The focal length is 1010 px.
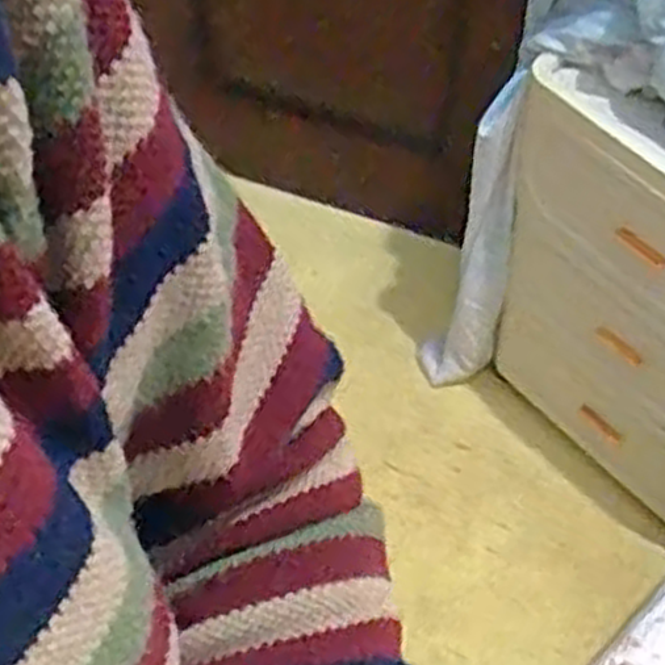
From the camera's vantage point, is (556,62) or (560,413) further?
(560,413)

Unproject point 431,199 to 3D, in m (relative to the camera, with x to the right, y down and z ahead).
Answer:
(0.174, -0.228, 1.758)

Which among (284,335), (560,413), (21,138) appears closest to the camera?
(21,138)

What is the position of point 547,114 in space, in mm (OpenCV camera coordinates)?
(271, -271, 1273)

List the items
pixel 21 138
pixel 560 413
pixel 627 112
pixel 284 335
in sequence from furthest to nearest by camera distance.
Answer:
pixel 560 413 → pixel 627 112 → pixel 284 335 → pixel 21 138

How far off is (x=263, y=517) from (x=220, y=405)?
0.054m

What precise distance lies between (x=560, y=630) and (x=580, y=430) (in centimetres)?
30.9

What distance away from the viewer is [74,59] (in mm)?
215

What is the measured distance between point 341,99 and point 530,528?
0.809m

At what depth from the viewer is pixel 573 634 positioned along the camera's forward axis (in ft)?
4.445

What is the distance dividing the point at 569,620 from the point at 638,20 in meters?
0.793

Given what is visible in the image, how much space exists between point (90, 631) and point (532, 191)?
1217 millimetres

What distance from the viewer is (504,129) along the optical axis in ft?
4.618

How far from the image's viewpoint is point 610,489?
1491 mm

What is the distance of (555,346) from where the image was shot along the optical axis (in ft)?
4.802

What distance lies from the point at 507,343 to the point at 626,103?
0.444 meters

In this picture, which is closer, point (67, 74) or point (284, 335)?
point (67, 74)

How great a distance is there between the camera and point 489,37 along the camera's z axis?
150.5 cm

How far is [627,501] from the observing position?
147.0 centimetres

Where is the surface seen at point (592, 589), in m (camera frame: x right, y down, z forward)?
(0.375, 0.371, 1.402)

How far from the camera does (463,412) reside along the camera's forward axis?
1640mm

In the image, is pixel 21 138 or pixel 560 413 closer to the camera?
pixel 21 138

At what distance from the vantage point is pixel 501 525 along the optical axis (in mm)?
1514
